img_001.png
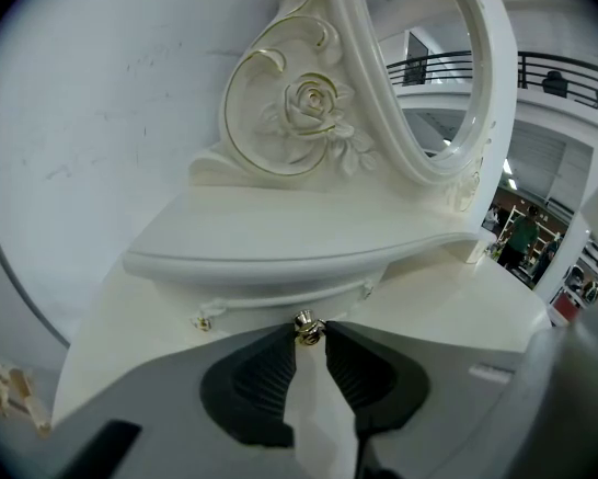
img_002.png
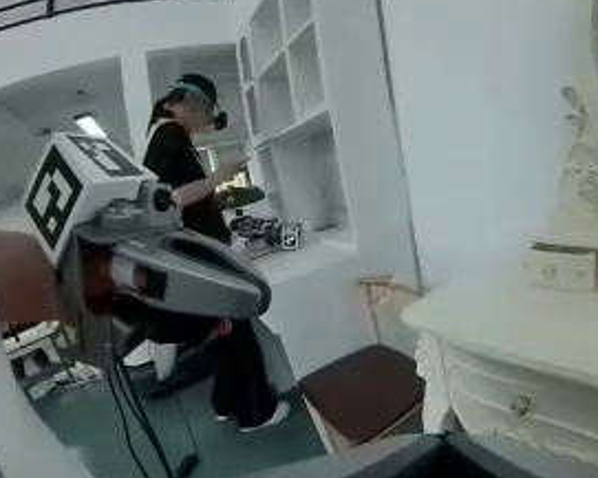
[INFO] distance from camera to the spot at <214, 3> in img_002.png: 2.987 m
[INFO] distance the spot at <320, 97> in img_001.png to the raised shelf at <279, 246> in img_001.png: 0.161 m
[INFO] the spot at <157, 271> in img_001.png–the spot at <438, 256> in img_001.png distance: 0.478 m
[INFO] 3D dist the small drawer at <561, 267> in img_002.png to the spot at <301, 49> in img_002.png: 1.264 m
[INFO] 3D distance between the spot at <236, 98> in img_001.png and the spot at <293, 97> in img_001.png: 0.054 m
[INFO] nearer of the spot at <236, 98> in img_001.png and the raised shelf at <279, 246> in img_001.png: the raised shelf at <279, 246> in img_001.png
